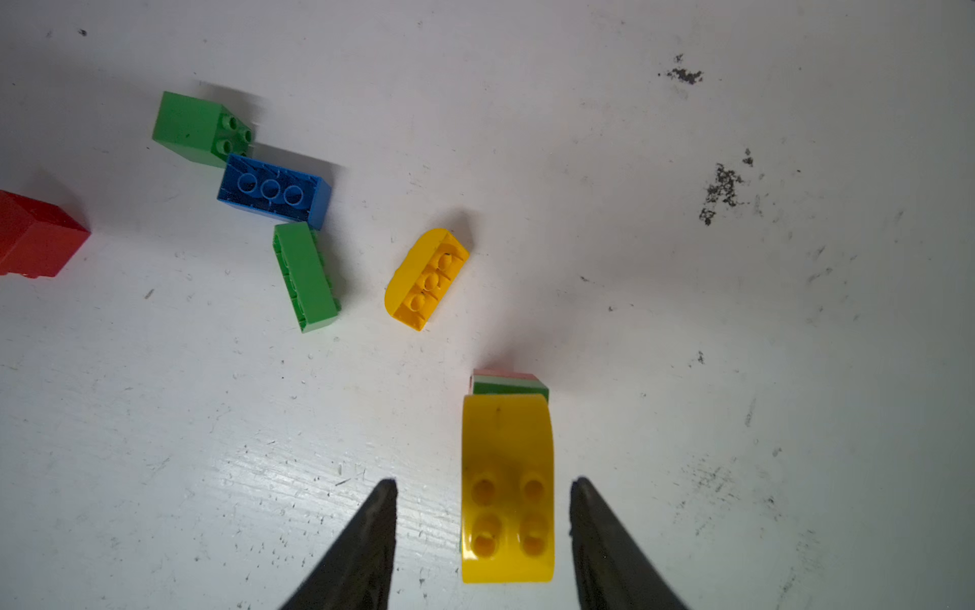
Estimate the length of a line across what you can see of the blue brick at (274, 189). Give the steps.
Real size ~ 3.3 cm
Edge pixels: (268, 215), (281, 167)
Size in pixels = sqrt((281 - 268)**2 + (215 - 167)**2) = 50 px
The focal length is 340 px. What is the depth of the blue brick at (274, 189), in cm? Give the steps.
Depth = focal length * real size / size in pixels = 340 * 3.3 / 50 = 22.4 cm
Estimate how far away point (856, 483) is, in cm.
26.1
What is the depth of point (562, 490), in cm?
25.2
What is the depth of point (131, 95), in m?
0.254
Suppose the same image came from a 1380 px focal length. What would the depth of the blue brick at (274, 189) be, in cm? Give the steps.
Depth = focal length * real size / size in pixels = 1380 * 3.3 / 50 = 91.1 cm
